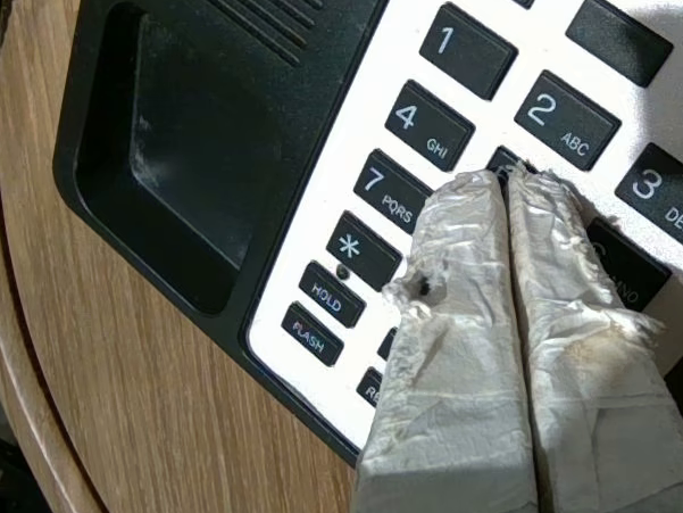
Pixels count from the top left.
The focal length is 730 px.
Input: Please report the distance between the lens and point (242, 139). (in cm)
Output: 16.2 centimetres
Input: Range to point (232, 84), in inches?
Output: 6.2 inches
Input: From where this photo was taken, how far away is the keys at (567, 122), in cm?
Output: 11.0 centimetres
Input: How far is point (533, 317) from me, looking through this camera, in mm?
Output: 89 millimetres
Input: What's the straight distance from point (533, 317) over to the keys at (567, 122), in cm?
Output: 3.7 centimetres
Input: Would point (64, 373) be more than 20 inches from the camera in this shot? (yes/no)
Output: no
